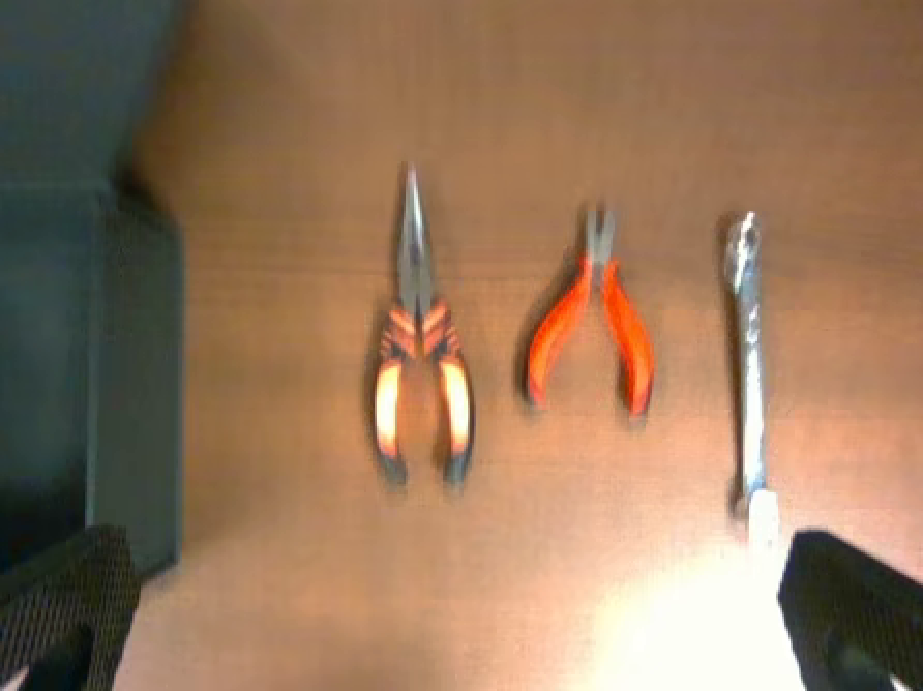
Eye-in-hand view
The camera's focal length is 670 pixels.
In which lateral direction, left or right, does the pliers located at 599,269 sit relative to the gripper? right
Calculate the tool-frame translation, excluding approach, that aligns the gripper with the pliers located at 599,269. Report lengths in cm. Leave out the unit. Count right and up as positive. (7.5, -5.8)
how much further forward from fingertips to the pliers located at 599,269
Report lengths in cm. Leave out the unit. 27.2
